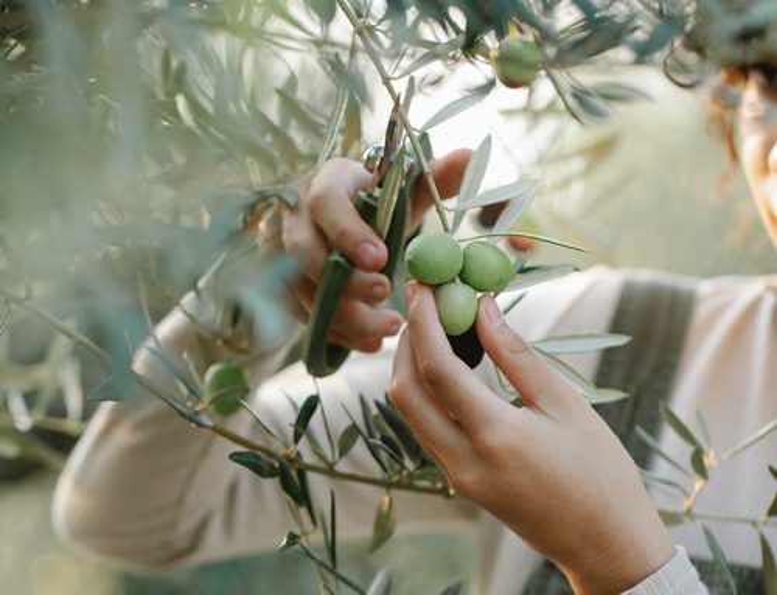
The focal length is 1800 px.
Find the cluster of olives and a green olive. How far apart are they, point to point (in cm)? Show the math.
Cluster of olives: pixel (452, 264), depth ≈ 72.1 cm
Green olive: pixel (434, 258), depth ≈ 71.7 cm
Gap across the image ≈ 0.8 cm
Depth gap = 72.1 − 71.7 = 0.4 cm
Straight-line distance = √(gap across the image² + depth gap²) = √(0.8² + 0.4²) = 0.9 cm
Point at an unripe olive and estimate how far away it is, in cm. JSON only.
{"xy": [456, 308], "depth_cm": 73.9}
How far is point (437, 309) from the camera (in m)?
0.750
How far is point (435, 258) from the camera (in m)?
0.716
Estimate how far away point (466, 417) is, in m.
0.769
